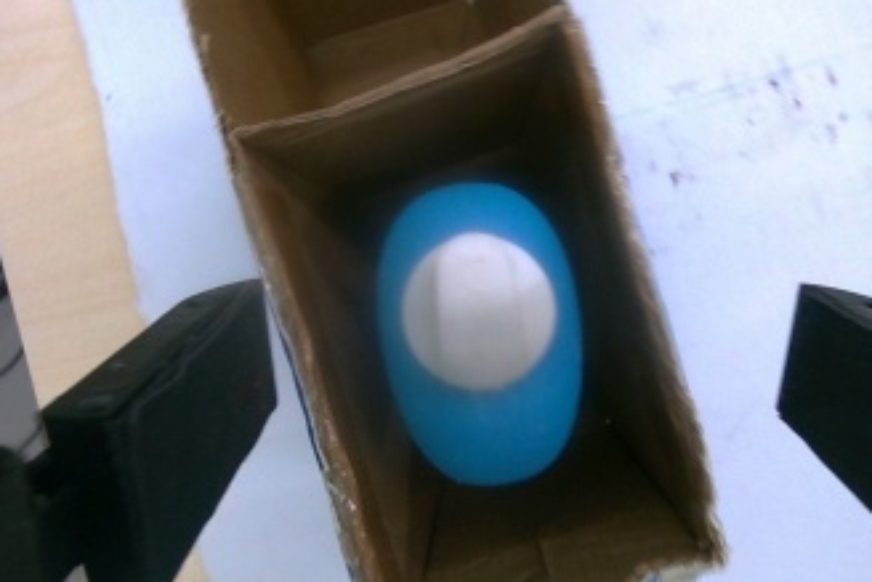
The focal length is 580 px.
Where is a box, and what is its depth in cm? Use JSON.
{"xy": [301, 152], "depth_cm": 18.0}
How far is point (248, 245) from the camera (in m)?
0.318
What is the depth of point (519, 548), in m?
0.177
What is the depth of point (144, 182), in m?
0.323
